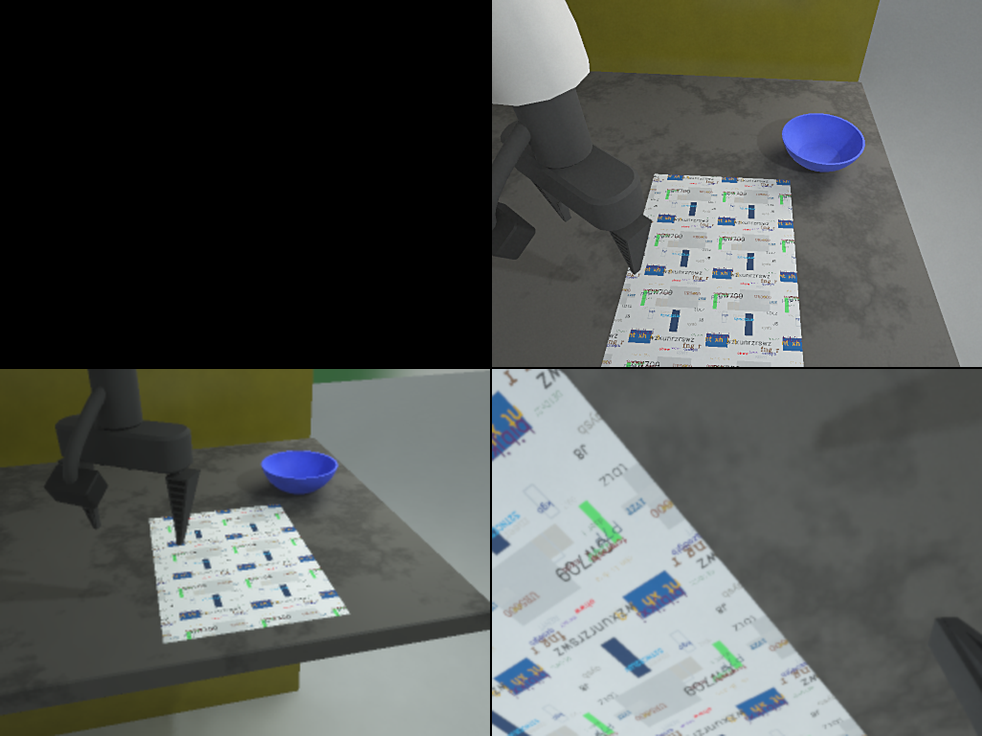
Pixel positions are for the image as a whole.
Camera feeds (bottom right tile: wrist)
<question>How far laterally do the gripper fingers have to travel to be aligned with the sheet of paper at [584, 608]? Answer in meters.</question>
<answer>0.061 to the left</answer>
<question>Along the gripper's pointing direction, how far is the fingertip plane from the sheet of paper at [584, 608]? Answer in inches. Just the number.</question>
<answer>2.9</answer>
